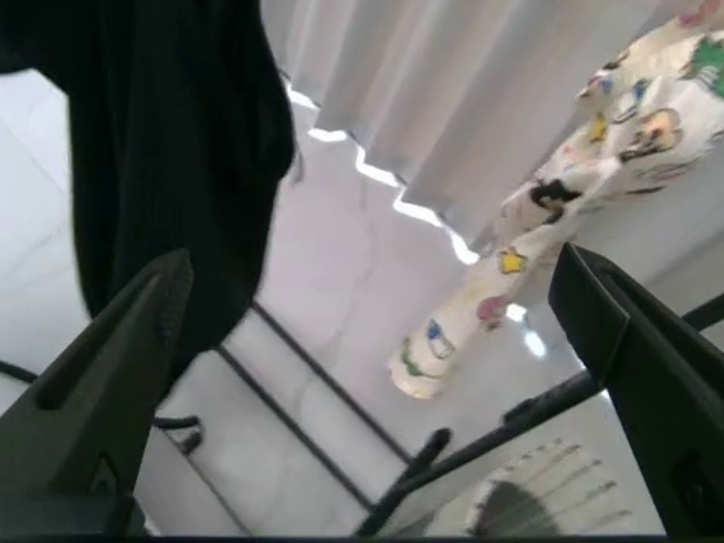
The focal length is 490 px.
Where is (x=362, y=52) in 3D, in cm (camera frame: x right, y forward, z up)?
(0.0, 141.8, 64.0)

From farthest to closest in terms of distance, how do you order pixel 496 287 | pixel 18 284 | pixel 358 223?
pixel 358 223 → pixel 18 284 → pixel 496 287

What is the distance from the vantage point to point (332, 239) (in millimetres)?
1398

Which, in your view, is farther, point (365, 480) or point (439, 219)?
point (439, 219)

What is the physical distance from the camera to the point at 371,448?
3.659 feet

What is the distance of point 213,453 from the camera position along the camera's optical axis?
0.993 metres

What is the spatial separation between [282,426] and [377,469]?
235 millimetres

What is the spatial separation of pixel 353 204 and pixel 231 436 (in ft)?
2.531

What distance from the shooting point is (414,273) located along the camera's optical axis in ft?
4.690

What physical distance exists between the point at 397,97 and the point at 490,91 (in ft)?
0.938

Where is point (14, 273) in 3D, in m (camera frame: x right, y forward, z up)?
(-0.732, 0.978, -0.005)

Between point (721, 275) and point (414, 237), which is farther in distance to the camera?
point (414, 237)

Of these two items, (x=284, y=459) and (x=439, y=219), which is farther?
(x=439, y=219)

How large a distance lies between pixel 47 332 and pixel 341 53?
41.68 inches

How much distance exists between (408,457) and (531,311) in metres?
0.604

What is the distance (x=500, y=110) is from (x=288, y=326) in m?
0.776

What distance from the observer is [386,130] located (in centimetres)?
151.0

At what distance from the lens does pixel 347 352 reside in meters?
1.228

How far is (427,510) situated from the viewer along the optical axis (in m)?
0.940

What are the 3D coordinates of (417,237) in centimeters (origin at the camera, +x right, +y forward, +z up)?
(16.5, 150.5, 10.5)

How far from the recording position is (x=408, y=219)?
5.040 ft

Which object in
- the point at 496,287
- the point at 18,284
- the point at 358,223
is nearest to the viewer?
the point at 496,287

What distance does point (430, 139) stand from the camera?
1.452m
